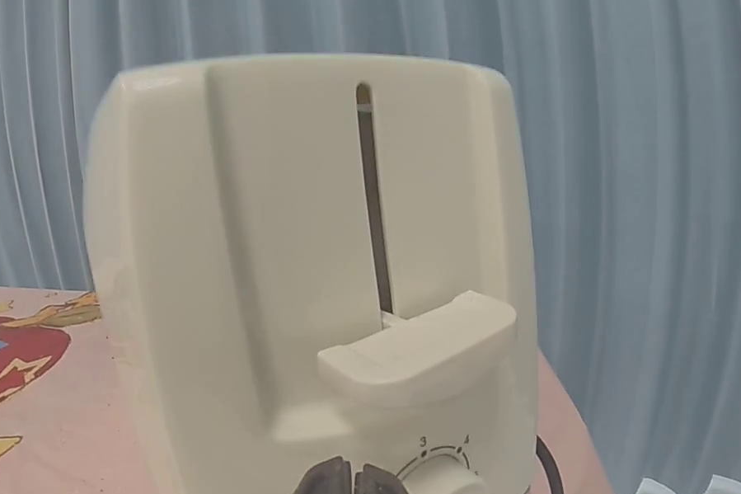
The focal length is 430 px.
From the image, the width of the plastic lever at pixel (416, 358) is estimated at 21 mm.
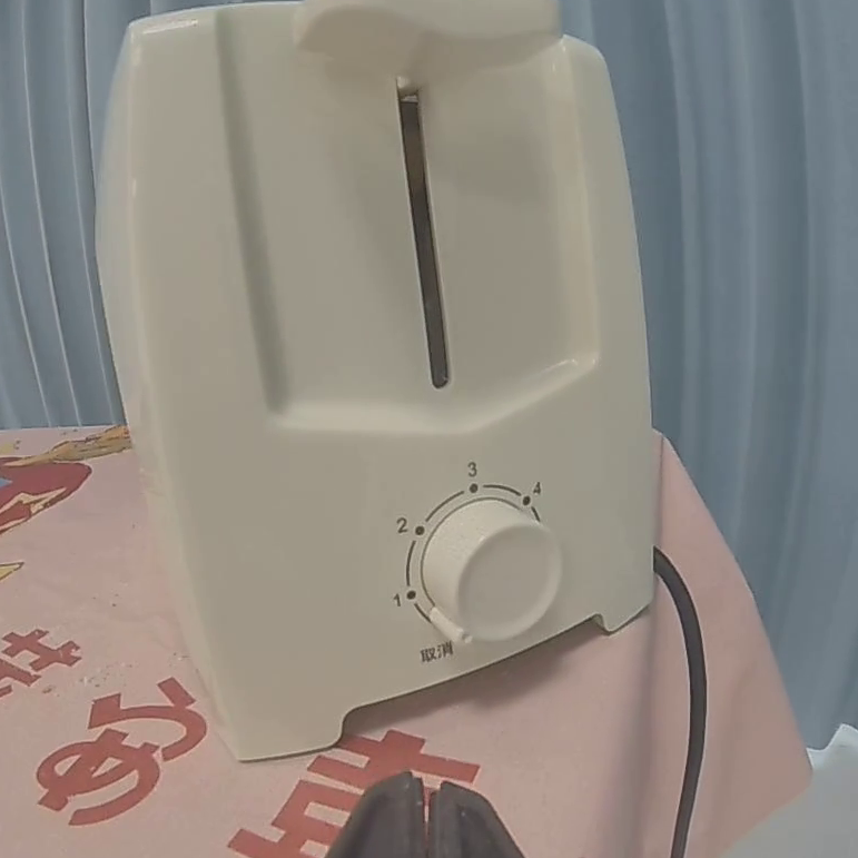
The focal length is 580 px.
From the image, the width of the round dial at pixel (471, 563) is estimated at 32 mm.
